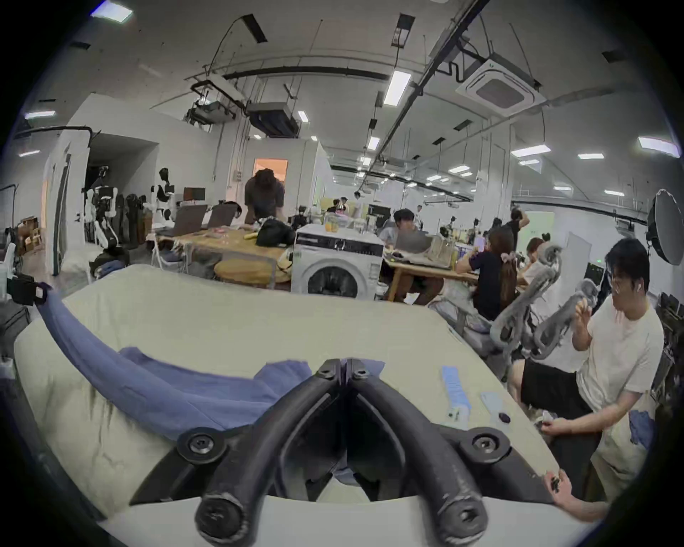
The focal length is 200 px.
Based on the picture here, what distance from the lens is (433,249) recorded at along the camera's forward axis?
1.362 m

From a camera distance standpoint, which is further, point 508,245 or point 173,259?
point 173,259

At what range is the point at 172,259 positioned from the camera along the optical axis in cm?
137.8

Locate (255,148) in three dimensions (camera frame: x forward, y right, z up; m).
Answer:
(4.991, -2.588, 3.777)

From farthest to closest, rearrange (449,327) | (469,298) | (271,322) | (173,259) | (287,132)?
1. (287,132)
2. (173,259)
3. (469,298)
4. (449,327)
5. (271,322)

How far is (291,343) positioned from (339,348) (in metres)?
0.160

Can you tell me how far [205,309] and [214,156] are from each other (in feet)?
20.281

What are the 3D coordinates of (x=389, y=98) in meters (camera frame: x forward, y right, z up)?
(2.816, 0.905, 3.316)

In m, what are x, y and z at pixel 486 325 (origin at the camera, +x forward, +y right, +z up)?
(1.043, 0.911, -0.327)

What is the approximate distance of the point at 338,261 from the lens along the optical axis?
1308 millimetres

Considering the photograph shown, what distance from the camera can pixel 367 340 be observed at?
2.319ft

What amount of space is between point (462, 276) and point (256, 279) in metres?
1.479

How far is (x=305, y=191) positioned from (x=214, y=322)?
5633 millimetres

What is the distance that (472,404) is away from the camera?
42.5 cm

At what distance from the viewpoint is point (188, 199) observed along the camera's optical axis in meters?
3.899

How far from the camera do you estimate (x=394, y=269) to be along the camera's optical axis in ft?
4.503

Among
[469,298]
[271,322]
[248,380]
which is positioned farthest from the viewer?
[469,298]

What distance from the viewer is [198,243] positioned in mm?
1027

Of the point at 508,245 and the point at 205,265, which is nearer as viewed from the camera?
the point at 508,245

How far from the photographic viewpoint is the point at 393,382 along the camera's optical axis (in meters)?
0.515

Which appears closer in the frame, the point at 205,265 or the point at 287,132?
the point at 205,265

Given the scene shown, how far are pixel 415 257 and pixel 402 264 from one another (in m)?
0.164

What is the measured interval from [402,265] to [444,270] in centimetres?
33.0
